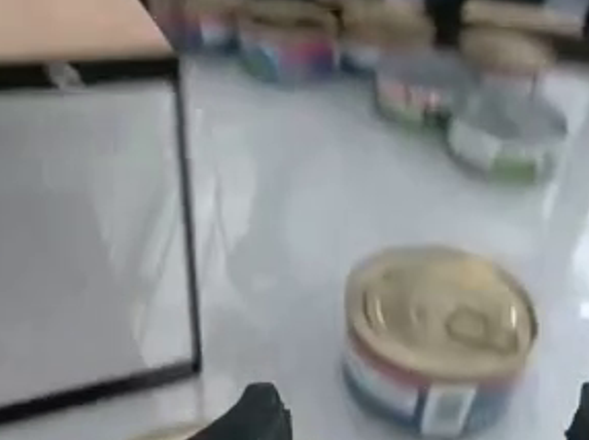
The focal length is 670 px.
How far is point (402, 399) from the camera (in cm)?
28.1
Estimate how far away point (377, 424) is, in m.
0.30
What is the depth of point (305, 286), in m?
0.37
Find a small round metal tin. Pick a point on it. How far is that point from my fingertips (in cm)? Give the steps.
Where the fingertips would meet: at (429, 421), depth ≈ 11.0 cm
Small round metal tin: at (509, 126), depth ≈ 51.1 cm
Forward = object depth - fingertip depth = 51.1 - 11.0 = 40.1 cm
Right of the fingertips ≈ 9.9 cm
Down from the fingertips ≈ -15.6 cm
Distance = √(forward² + right² + down²) = √(40.1² + 9.9² + (-15.6)²) = 44.2 cm
